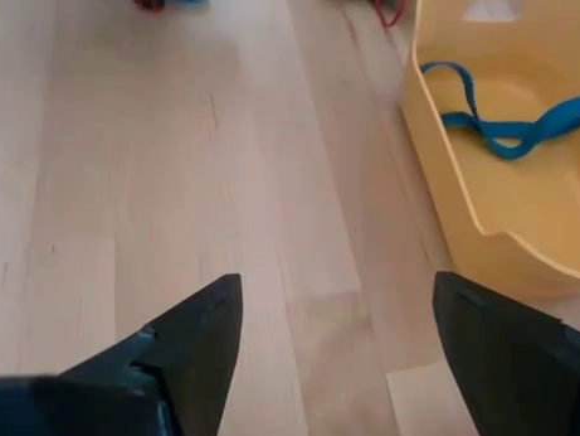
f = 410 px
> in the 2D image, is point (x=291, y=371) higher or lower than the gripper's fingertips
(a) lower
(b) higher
a
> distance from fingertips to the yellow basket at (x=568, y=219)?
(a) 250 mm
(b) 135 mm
a
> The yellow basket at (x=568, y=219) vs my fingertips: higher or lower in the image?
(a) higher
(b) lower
a
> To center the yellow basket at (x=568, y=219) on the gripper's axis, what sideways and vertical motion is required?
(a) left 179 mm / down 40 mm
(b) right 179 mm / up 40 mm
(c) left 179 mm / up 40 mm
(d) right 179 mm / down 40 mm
d
